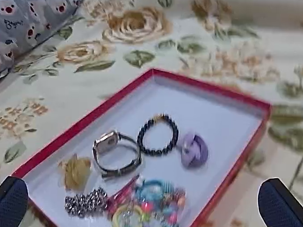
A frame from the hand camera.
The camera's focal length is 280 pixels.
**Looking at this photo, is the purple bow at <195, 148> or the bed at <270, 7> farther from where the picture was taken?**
The bed

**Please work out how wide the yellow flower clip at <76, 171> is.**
Around 3.6cm

